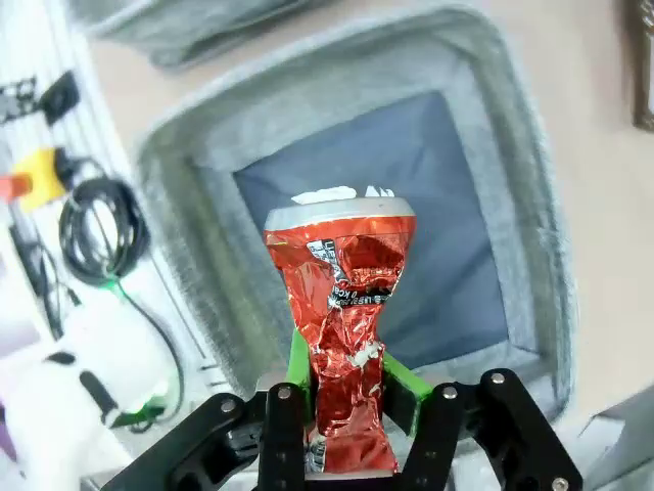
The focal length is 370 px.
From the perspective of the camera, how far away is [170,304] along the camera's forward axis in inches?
18.56

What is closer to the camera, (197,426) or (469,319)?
(197,426)

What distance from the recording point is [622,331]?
0.27m

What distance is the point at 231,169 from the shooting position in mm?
261

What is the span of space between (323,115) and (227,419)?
0.674ft

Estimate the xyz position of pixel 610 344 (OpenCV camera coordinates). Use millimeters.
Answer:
(273, 88, 277)

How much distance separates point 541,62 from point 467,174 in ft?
0.36

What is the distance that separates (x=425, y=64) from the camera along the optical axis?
218 millimetres

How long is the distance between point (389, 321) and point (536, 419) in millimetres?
204

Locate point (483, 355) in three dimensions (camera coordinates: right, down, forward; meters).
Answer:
(0.130, 0.085, 0.283)

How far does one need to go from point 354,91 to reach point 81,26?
17.7 cm

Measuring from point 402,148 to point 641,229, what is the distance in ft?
0.76

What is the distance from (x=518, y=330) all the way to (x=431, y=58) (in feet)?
0.71

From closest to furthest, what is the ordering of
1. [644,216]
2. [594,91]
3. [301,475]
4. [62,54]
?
1. [301,475]
2. [594,91]
3. [644,216]
4. [62,54]

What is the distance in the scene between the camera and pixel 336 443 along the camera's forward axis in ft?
0.35

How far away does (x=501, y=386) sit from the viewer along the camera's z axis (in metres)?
0.10

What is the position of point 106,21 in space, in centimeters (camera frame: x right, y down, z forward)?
(-11.3, -11.8, 13.9)

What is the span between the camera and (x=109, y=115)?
0.27 meters

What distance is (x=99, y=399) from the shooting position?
337 mm

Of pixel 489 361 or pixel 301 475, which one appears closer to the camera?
pixel 301 475

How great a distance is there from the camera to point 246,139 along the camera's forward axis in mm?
251

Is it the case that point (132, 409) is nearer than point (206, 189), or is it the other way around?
point (206, 189)

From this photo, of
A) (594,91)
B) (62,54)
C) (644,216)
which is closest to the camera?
(594,91)
